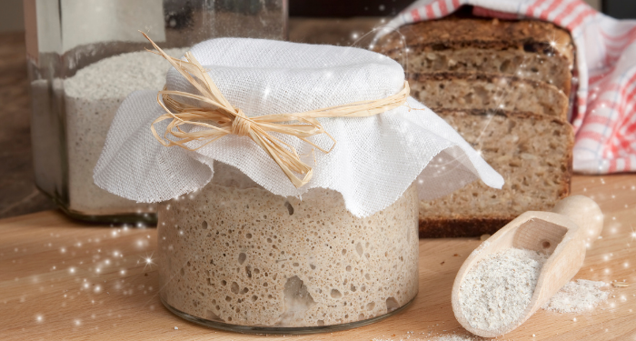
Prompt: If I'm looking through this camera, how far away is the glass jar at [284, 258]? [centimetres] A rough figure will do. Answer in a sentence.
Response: Seen from the camera, the glass jar at [284, 258] lies at a depth of 44 cm.

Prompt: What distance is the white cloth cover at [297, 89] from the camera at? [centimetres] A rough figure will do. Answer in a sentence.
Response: The camera sees the white cloth cover at [297, 89] at a depth of 42 cm.

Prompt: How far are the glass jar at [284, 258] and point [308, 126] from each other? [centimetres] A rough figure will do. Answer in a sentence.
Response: From the glass jar at [284, 258] to point [308, 126] it is 6 cm.

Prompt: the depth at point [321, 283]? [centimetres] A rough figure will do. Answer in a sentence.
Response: The camera depth at point [321, 283] is 44 cm.

